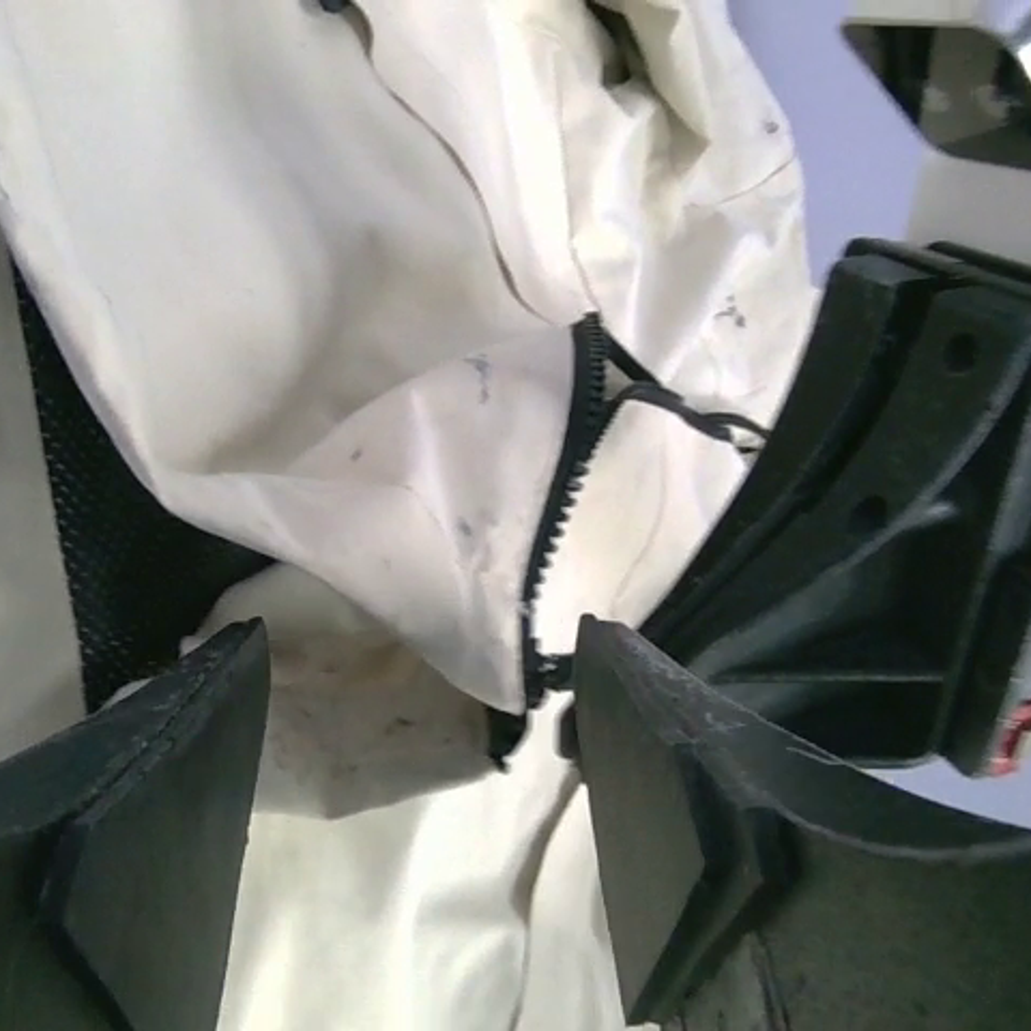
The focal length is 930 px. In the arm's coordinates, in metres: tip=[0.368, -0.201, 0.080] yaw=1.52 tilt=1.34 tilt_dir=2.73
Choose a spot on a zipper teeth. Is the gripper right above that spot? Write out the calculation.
Zipper teeth: pixel (589, 413)
Going straight down, the gripper lands at: (431, 641)
Offset right in the image ≈ 0.040 m
Offset up in the image ≈ 0.050 m
Image right, in the arm's axes = (cos(yaw), sin(yaw)) = (cos(1.52), sin(1.52)) = (0.051, 0.999)
Image up, in the arm's axes = (-sin(yaw), cos(yaw)) = (-0.999, 0.051)
Move = offset right · image right + offset up · image up = 0.040 · (0.051, 0.999) + 0.050 · (-0.999, 0.051) = (-0.048, 0.043) m
Goal = tip + move = (0.368, -0.201) + (-0.048, 0.043) = (0.320, -0.158) m
Length of the move = √((-0.048)² + 0.043²) = 0.064 m
Lined up (within 0.02 m)? 0.064 ≥ 0.02, so no
